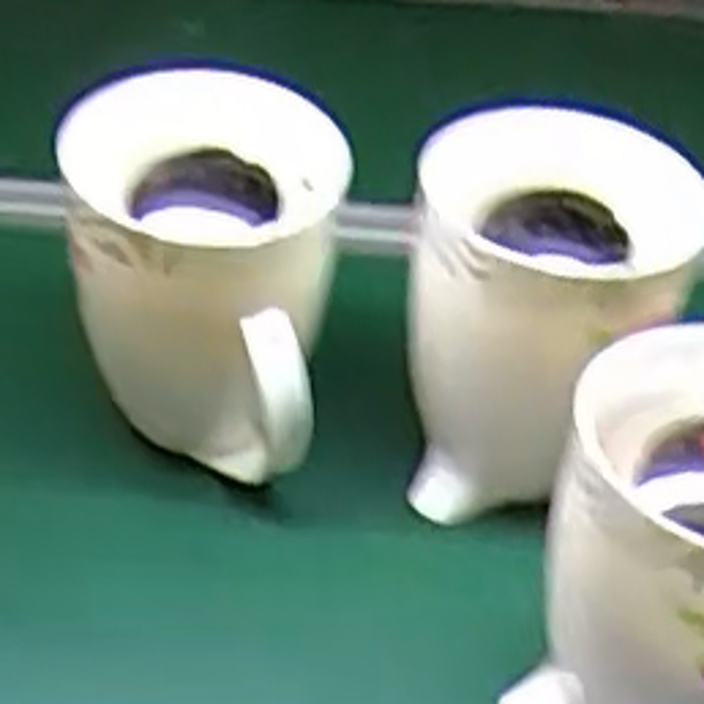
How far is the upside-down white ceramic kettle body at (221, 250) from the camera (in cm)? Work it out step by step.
Endpoints: (234, 67), (234, 482)
Physical size: about 23.3 cm
Size in the image = 482 - 67 = 415 px
Focal length: about 1560 px
Distance from the camera = focal length * physical size / size in the image = 1560 * 23.3 / 415 = 87.6 cm
